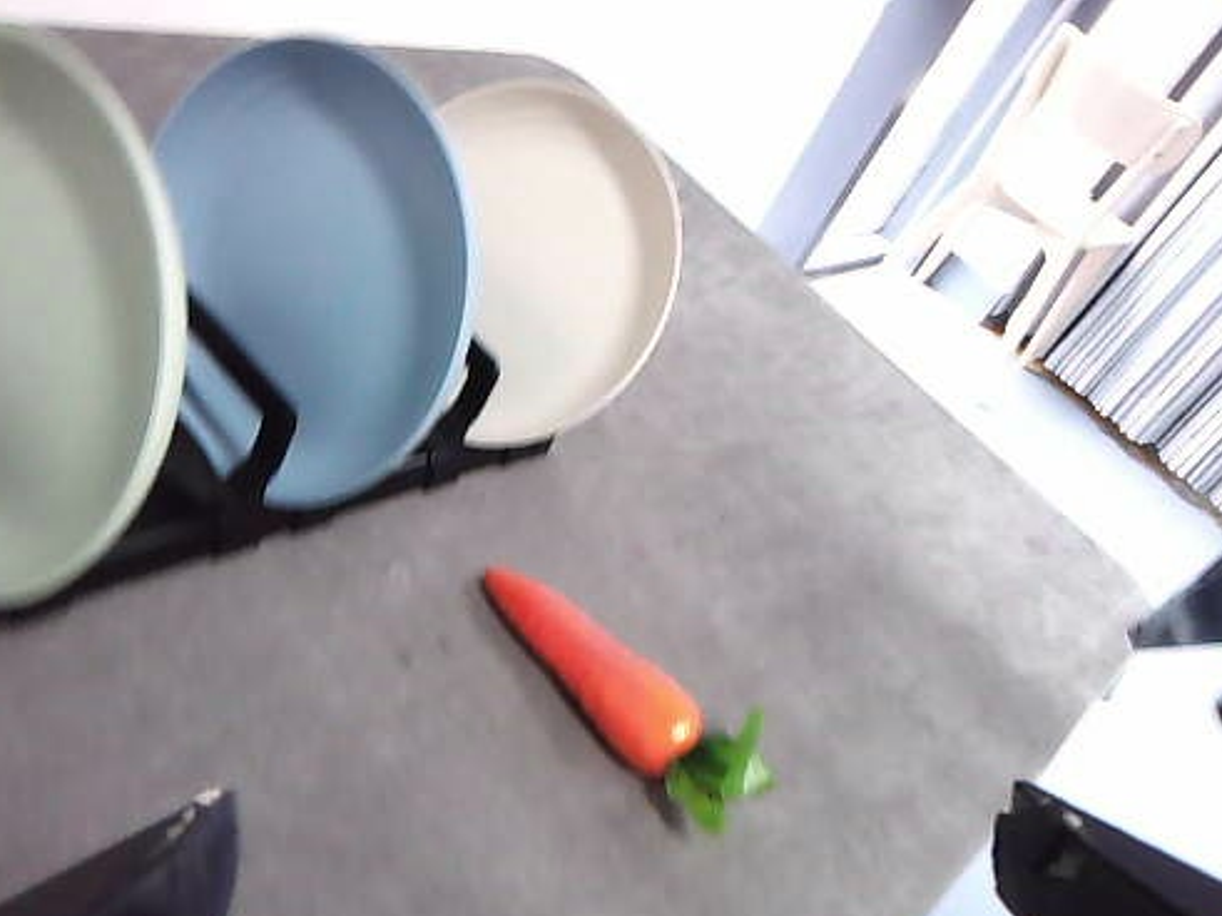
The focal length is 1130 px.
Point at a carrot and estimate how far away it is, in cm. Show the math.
Position in the image: (635, 705)
Endpoints: (487, 570), (758, 792)
Span in the image = √((758 − 487)² + (792 − 570)²) = 350 px
Physical span ≈ 18.2 cm
Distance = focal length × physical span / span in the image = 1130 × 18.2 / 350 = 58.8 cm
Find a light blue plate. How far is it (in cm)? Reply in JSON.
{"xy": [309, 170], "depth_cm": 52.6}
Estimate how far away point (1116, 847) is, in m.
0.112
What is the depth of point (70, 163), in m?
0.412
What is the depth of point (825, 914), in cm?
55.1
